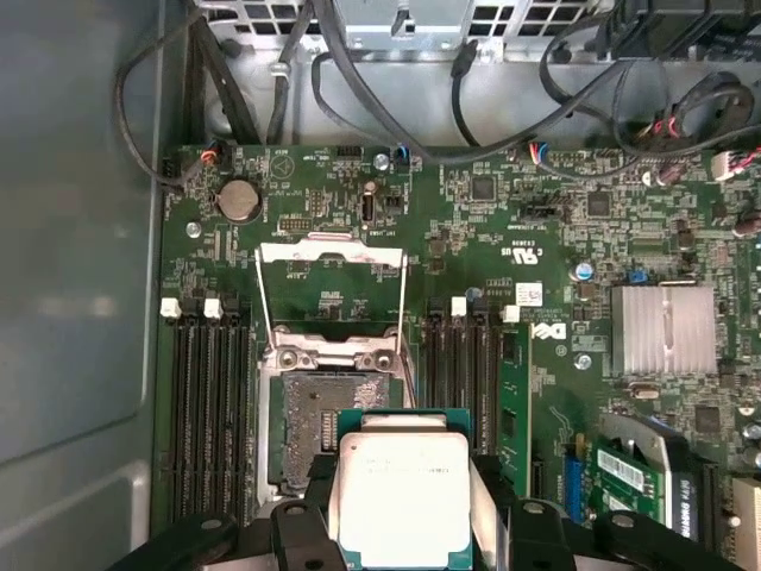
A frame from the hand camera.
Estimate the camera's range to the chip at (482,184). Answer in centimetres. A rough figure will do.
roughly 24 centimetres
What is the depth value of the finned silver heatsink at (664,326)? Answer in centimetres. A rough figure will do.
roughly 22 centimetres
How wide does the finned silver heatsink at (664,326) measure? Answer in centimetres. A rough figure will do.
roughly 5 centimetres
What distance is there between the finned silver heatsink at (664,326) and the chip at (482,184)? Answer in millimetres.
roughly 109 millimetres
